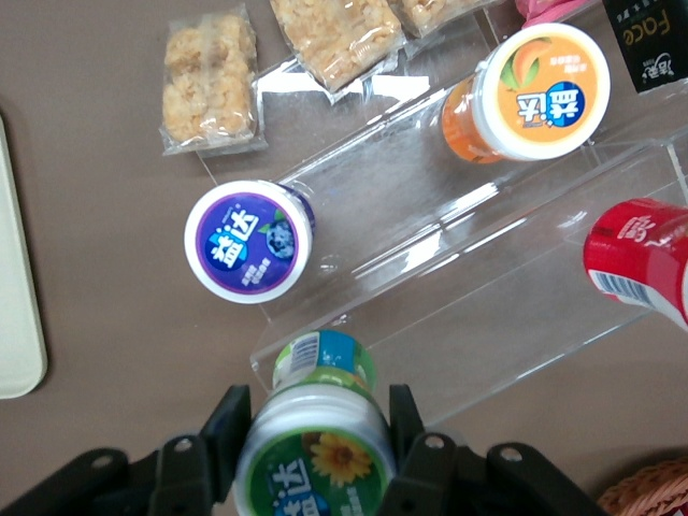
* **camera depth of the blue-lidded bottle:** 181 mm
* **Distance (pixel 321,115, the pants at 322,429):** Not in the image
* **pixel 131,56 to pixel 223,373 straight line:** 276 mm
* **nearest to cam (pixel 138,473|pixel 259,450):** Pixel 138,473
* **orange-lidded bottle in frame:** Yes
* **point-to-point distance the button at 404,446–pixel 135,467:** Not visible
